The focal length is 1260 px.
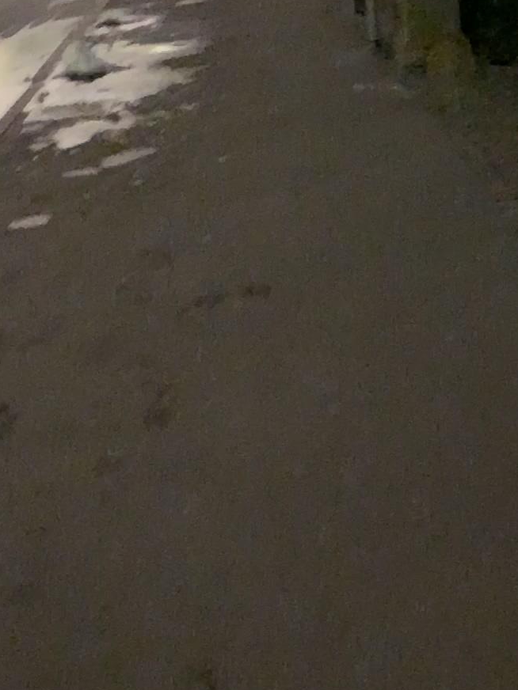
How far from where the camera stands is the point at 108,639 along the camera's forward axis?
96.2 inches

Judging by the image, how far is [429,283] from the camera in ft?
13.5

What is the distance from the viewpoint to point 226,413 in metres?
3.36

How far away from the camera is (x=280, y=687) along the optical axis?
222 centimetres

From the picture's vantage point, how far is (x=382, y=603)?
242cm

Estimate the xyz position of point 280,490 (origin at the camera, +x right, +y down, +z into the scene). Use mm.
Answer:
(51, 339, 2914)

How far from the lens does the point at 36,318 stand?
4.28 meters

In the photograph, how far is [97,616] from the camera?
2.53 m

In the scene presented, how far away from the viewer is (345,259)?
4.44 m

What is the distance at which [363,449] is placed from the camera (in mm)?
3048
